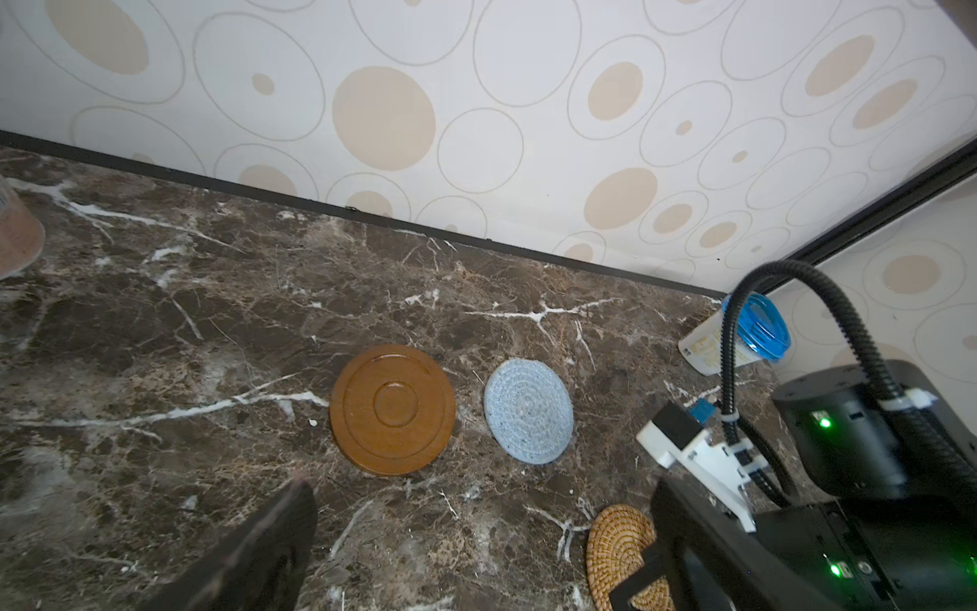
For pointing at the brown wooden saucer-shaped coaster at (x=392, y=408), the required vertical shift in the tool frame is down.
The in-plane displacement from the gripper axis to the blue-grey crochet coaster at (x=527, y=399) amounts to 46 millimeters to the right and 161 millimeters down.
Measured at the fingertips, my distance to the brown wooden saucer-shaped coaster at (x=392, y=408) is 226 millimeters.
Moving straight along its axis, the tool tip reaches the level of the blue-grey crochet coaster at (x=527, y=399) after 221 millimeters.
